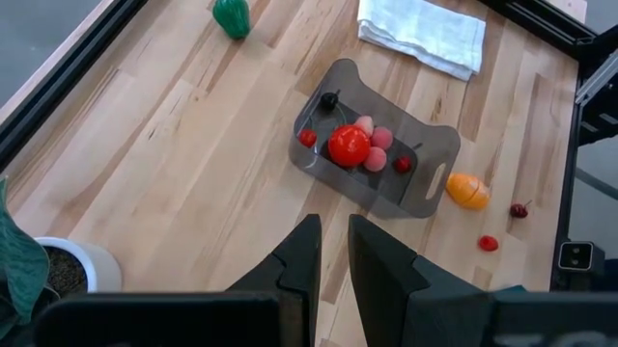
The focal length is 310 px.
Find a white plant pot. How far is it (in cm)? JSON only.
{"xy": [103, 276], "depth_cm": 29.4}
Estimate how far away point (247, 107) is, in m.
0.431
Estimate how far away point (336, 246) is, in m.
0.411
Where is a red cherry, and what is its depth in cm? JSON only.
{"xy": [310, 135], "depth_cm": 42.5}
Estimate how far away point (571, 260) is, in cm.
46.6
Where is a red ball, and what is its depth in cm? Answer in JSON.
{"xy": [349, 141], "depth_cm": 40.6}
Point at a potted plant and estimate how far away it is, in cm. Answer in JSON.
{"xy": [45, 259], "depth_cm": 17.8}
